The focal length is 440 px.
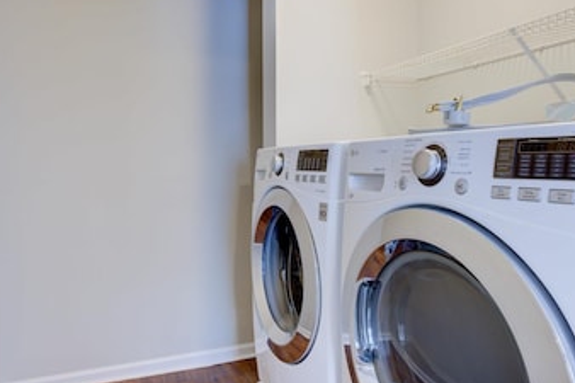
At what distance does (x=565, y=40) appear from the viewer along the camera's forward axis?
1.42 metres

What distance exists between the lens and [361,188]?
96 centimetres

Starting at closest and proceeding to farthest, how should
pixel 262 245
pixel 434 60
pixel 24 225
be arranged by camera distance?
pixel 262 245 → pixel 434 60 → pixel 24 225

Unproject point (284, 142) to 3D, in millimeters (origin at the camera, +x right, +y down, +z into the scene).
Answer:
(-8, -204, 1812)

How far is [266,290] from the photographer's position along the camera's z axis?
4.96ft

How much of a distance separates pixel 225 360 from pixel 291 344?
57.8 inches

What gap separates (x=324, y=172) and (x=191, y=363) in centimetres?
183

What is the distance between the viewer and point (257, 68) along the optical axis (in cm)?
255

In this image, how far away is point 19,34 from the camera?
2.14 m

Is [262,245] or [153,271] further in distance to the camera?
[153,271]

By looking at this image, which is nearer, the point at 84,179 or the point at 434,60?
the point at 434,60

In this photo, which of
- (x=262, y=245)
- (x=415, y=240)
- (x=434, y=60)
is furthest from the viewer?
(x=434, y=60)

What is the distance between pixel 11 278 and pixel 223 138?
124 centimetres

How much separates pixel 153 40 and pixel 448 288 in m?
2.08

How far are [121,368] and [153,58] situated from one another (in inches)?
64.2

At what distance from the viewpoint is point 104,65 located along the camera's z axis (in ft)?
7.47

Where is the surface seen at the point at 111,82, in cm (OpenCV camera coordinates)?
(-90, -56, 229)

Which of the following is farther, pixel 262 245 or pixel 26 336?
pixel 26 336

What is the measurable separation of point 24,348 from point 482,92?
2391 mm

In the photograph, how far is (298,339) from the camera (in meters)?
1.21

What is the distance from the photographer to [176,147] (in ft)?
7.97

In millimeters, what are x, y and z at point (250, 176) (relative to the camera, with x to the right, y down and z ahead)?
(-206, -92, 2560)

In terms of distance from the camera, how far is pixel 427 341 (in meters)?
0.89
